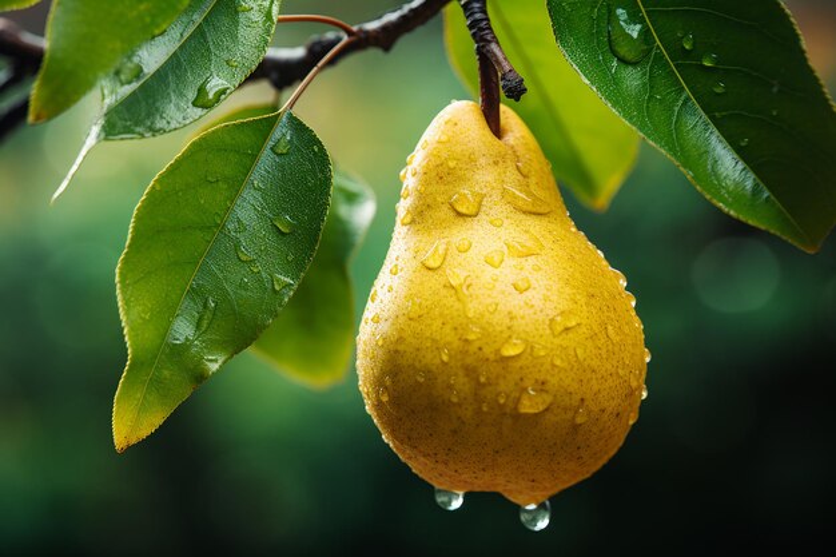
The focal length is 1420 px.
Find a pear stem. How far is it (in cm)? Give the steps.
Location: (489, 91)
Endpoints: (480, 47), (497, 136)
Size in the image = √((497 - 480)² + (136 - 47)²) = 91 px
Actual size ≈ 2.2 cm
Depth = focal length · actual size / size in the image = 1420 · 2.2 / 91 = 34.3 cm
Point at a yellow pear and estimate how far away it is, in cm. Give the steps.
Location: (497, 322)
Endpoints: (457, 102), (529, 502)
Size in the image = √((529 - 457)² + (502 - 102)²) = 406 px
Actual size ≈ 9.1 cm
Depth = focal length · actual size / size in the image = 1420 · 9.1 / 406 = 31.8 cm
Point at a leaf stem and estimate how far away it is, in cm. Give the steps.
Location: (319, 20)
Endpoints: (279, 16), (355, 30)
Size in the image = √((355 - 279)² + (30 - 16)²) = 77 px
Actual size ≈ 2.1 cm
Depth = focal length · actual size / size in the image = 1420 · 2.1 / 77 = 38.7 cm
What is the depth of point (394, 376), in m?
0.31
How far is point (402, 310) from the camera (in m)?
0.32
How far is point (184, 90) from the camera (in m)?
0.31
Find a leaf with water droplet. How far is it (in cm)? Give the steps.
Location: (213, 261)
Endpoints: (116, 448), (290, 114)
Size in the image = √((290 - 116)² + (448 - 114)²) = 377 px
Actual size ≈ 8.4 cm
Depth = focal length · actual size / size in the image = 1420 · 8.4 / 377 = 31.6 cm
